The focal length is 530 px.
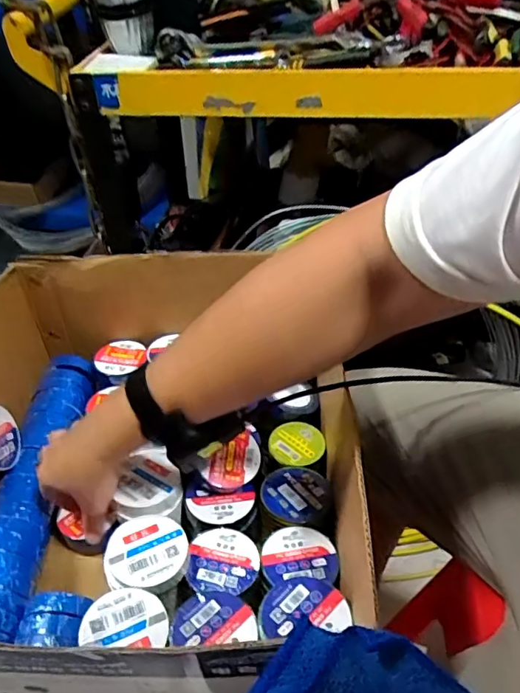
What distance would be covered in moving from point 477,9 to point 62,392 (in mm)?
720

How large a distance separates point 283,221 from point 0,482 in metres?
0.543

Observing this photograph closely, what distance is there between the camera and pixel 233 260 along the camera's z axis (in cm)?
62.4

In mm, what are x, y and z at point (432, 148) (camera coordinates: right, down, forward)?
(356, -393, 1271)

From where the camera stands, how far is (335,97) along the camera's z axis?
0.701 metres

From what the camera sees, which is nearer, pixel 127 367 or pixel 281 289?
pixel 281 289

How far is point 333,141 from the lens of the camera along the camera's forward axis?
132.4 cm

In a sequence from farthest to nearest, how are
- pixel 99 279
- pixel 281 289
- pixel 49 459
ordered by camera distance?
1. pixel 99 279
2. pixel 49 459
3. pixel 281 289

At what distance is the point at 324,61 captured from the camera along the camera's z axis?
2.349 ft

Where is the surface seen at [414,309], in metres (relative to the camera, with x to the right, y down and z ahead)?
(0.091, -0.016, 0.340)

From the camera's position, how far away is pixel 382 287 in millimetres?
330

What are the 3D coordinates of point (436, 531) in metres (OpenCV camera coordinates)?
(0.181, 0.198, 0.538)

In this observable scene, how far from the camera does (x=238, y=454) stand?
1.624ft

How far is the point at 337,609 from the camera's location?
1.201 ft

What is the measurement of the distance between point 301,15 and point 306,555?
2.305 ft

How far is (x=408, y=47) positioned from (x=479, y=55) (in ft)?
0.297

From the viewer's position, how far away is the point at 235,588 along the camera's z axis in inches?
16.21

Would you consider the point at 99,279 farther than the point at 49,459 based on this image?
Yes

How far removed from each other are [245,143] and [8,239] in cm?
65.4

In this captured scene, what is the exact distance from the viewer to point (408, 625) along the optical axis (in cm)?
59.3

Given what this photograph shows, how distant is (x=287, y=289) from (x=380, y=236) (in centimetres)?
5.9

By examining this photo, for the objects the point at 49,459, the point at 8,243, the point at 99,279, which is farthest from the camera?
the point at 8,243
